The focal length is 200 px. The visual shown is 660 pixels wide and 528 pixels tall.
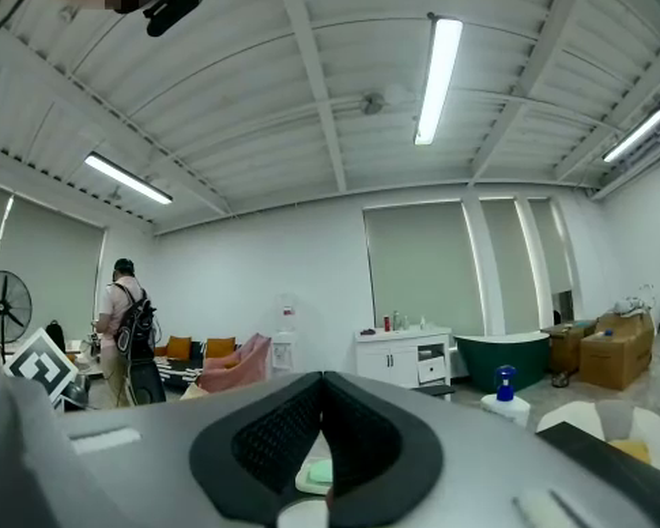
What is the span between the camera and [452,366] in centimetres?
214.1

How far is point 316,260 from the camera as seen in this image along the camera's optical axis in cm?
276.7

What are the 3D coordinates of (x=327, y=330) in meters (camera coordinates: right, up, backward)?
(-0.033, -0.838, -2.532)

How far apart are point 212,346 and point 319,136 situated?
9.777ft

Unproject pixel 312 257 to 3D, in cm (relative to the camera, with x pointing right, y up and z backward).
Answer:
(-24.1, 8.5, -278.5)

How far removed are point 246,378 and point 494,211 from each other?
3.831m

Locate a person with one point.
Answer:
(116,301)

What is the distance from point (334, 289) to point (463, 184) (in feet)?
8.161

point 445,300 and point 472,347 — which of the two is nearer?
point 472,347

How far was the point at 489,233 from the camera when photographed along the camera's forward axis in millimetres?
2567

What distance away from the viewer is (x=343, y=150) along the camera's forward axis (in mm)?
2200

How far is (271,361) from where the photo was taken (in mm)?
2196

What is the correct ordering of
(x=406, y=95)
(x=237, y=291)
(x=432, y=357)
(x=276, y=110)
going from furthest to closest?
(x=237, y=291)
(x=432, y=357)
(x=276, y=110)
(x=406, y=95)

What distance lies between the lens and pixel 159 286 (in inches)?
123.75

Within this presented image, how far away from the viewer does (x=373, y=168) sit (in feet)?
8.352

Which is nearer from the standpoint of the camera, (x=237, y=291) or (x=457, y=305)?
(x=457, y=305)

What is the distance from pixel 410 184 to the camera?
8.515ft

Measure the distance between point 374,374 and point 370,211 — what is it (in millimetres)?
2108
